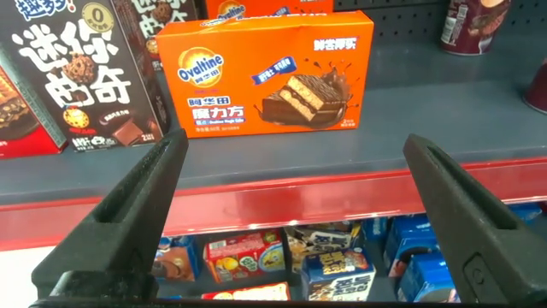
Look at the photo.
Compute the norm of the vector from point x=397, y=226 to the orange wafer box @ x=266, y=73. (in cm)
43
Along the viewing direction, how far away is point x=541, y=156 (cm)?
24
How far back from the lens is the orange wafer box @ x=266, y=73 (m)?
0.24
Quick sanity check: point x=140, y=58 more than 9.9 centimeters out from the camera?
yes
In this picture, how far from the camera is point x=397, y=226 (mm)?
535
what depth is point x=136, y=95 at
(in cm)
25
